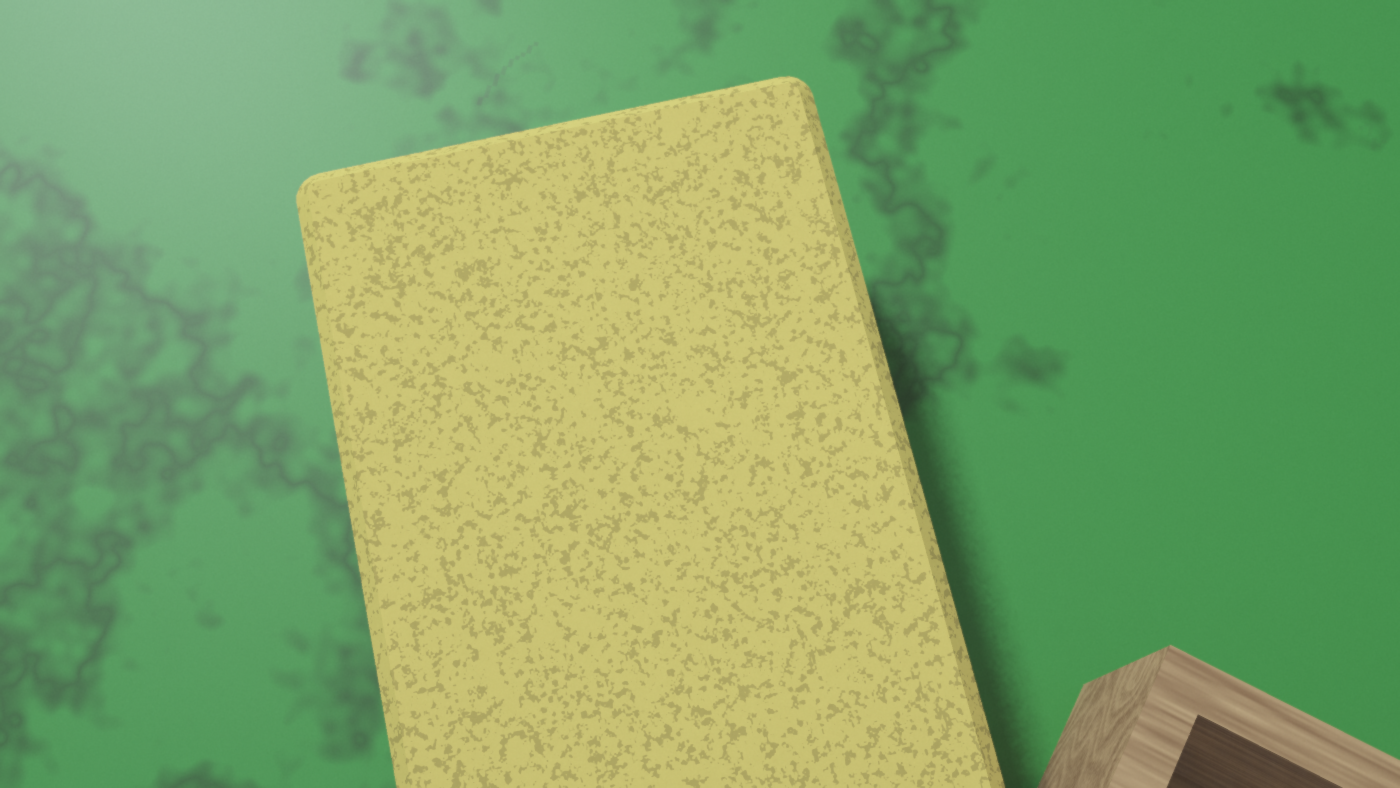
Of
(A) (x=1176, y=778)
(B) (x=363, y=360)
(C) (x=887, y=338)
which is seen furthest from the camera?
(C) (x=887, y=338)

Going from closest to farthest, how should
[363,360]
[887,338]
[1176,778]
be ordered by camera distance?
1. [363,360]
2. [1176,778]
3. [887,338]

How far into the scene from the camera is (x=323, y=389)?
0.239 meters

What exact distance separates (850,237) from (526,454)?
0.167 ft

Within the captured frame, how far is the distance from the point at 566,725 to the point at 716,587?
0.024m

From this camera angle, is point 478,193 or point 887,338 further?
point 887,338

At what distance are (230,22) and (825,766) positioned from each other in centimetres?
15.6

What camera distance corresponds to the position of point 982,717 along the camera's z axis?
7.40 inches

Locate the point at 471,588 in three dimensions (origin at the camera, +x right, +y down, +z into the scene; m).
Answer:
(-0.028, 0.024, 0.191)

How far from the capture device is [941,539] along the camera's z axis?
9.14 inches

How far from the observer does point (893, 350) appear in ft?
0.789

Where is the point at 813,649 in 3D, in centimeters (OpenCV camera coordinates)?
(1.4, 3.1, 18.9)

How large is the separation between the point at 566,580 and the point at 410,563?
0.063 ft

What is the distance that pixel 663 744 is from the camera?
0.609ft

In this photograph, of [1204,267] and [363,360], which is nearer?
[363,360]

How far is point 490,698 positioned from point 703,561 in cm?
3.0

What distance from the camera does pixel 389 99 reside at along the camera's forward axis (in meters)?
0.252

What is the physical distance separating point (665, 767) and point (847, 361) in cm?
5.5

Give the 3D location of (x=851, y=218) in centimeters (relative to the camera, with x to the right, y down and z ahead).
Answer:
(2.4, -2.8, 24.7)

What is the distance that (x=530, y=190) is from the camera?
206mm

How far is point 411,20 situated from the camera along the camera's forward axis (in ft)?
0.842

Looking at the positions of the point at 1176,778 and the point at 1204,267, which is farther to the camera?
the point at 1204,267

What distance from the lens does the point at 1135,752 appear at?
0.181 metres
